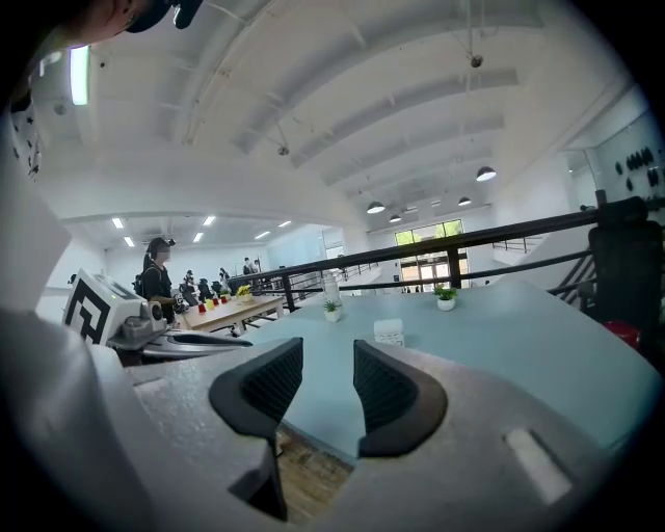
What's the distance to the white container seen at (389, 333) from the camera position? Answer in a sentence.
It's roughly 1.1 ft from the lens.

Looking at this photo, what's the depth of pixel (467, 258)? Answer in a sentence.
It's roughly 16.7 ft from the lens.

What's the distance to pixel (318, 166) from the camera position? Answer in a sentence.
Pixel (318, 166) sits about 13.8 ft away.

